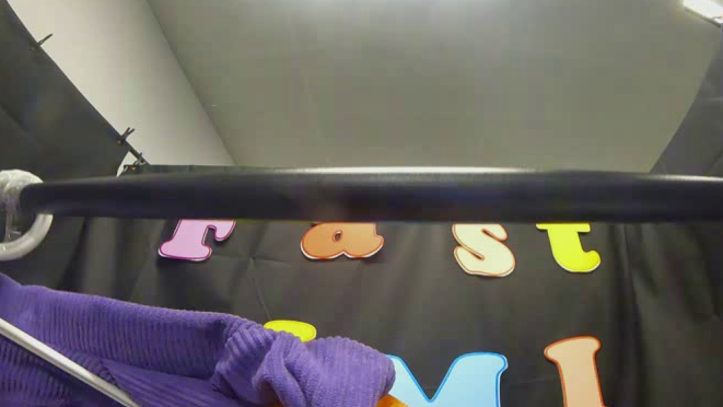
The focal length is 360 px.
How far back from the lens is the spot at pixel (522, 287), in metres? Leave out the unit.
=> 0.805
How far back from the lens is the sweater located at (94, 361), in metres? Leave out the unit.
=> 0.114
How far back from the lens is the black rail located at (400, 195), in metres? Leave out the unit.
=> 0.096
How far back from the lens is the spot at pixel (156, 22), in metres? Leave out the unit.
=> 1.533
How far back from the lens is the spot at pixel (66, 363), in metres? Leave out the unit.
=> 0.106
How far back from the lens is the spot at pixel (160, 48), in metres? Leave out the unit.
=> 1.613
